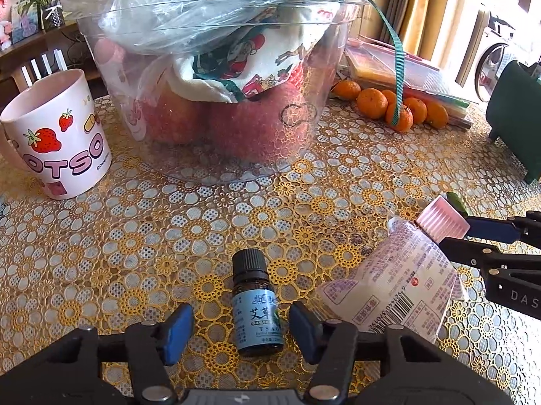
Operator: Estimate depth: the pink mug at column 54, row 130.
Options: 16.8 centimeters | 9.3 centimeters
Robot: 16.8 centimeters
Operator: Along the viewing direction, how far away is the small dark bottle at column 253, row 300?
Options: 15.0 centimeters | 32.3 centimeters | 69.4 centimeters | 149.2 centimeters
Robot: 15.0 centimeters
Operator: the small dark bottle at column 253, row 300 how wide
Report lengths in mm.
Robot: 24 millimeters.
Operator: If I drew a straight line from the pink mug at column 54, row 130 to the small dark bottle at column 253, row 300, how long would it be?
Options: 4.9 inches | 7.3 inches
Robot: 7.3 inches
